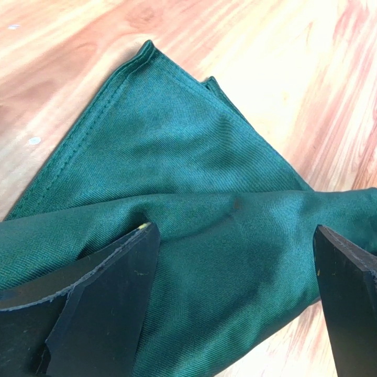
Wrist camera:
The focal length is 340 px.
Query: How far must the arm move sideways so the gripper is aligned with the dark green soft cloth napkin seen at <210, 197> (cm)?
Result: left by 1.3 cm
Query: Along the gripper's pointing direction, would the dark green soft cloth napkin seen at <210, 197> lie beyond a 2 cm advance? Reply YES or NO.
Result: YES
